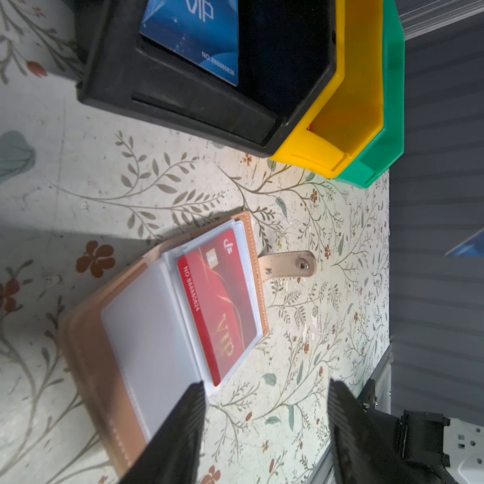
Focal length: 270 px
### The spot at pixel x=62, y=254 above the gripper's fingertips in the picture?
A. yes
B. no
A

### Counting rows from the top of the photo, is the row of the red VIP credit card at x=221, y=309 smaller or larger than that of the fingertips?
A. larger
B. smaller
B

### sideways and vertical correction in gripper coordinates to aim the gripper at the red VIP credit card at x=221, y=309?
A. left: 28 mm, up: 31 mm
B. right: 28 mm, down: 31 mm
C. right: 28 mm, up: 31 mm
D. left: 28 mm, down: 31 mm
D

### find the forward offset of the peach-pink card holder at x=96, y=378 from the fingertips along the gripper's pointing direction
18 mm

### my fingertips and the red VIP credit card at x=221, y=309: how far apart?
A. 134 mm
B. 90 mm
B

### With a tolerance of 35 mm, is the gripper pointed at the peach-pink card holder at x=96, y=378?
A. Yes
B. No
B

